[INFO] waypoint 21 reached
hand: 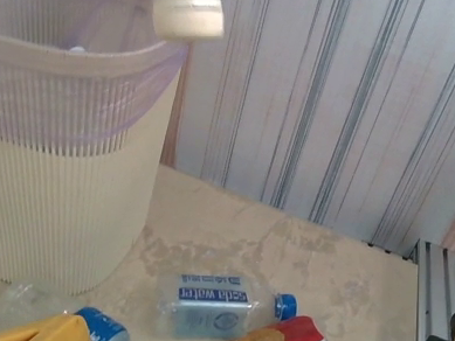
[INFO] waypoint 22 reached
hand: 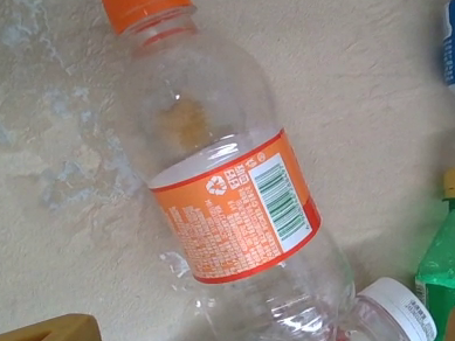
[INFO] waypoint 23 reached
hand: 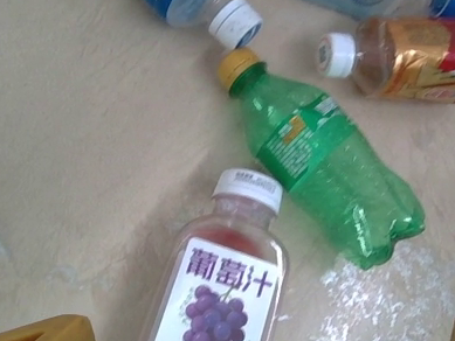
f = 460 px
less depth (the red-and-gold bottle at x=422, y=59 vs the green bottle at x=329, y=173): green bottle
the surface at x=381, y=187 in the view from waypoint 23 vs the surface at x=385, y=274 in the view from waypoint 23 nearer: surface at x=381, y=187 in the view from waypoint 23
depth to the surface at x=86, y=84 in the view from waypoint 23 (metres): 0.298
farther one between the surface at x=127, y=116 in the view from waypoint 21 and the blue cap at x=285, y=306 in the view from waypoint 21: blue cap at x=285, y=306 in the view from waypoint 21
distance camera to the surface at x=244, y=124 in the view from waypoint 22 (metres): 0.162
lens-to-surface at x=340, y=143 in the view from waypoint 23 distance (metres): 0.261
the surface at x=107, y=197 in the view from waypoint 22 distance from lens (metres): 0.202
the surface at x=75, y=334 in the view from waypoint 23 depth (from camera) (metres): 0.091
